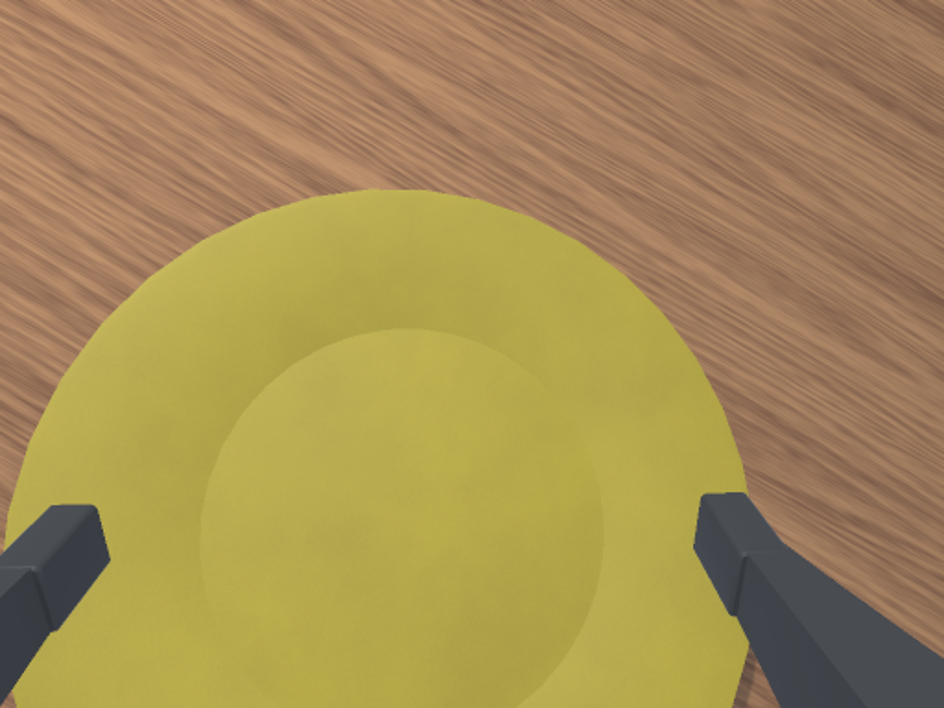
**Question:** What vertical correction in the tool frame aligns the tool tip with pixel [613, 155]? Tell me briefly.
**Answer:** Approximately 0.051 m up.

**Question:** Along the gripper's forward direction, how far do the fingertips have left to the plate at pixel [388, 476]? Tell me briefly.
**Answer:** Around 0.091 m forward.

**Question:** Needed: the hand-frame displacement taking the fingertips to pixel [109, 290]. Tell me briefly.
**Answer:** Move 0.111 m left, 0.011 m up and 0.122 m forward.

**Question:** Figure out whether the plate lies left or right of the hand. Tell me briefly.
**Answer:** From what I can see, left.

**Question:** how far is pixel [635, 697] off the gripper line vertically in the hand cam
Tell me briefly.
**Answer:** Roughly 0.105 m down.

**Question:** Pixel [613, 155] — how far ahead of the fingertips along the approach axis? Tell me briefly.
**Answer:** Approx. 0.189 m.

